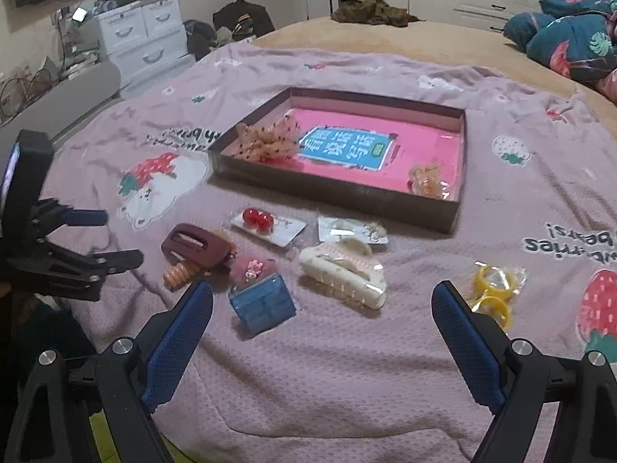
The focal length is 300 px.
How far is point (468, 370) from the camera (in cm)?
7.7
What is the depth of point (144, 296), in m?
0.239
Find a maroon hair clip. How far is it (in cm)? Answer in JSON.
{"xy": [198, 247], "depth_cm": 25.9}
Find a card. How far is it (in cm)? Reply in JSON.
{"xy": [259, 220], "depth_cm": 28.7}
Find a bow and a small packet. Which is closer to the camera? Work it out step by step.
Bow: at (271, 142), depth: about 39.3 cm
Small packet: at (428, 179), depth: about 30.9 cm
Depths: 30.9 < 39.3
Answer: small packet
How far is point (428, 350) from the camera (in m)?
0.188
